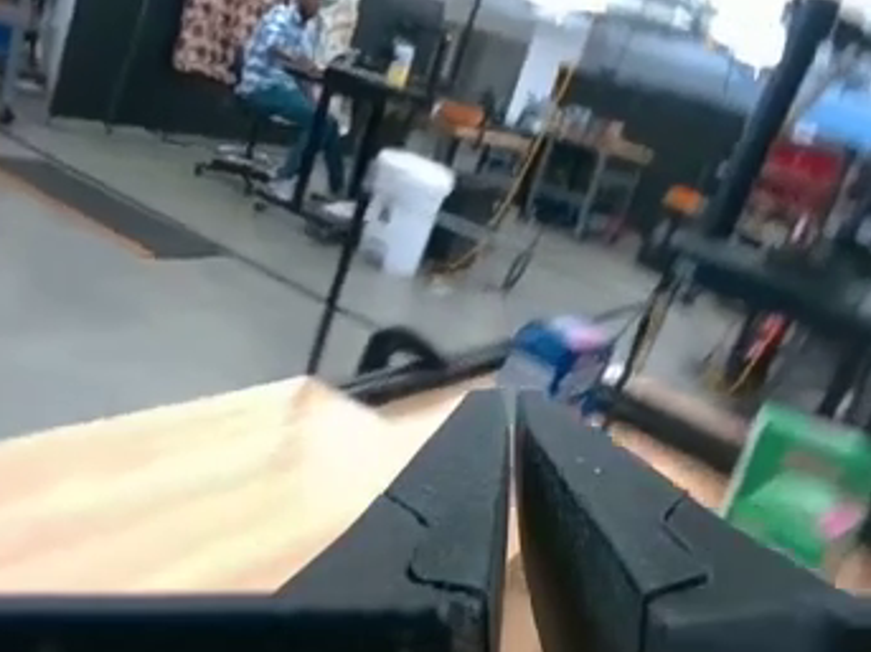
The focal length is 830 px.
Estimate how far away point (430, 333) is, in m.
3.779
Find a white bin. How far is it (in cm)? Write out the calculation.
Pixel: (415, 183)
Edges: (377, 257), (421, 157)
Size in the image = √((421 - 377)² + (257 - 157)²) = 109 px
Actual size ≈ 61.2 cm
Depth = focal length · actual size / size in the image = 830 · 61.2 / 109 = 466.0 cm
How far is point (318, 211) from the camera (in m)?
4.874
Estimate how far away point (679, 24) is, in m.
5.255
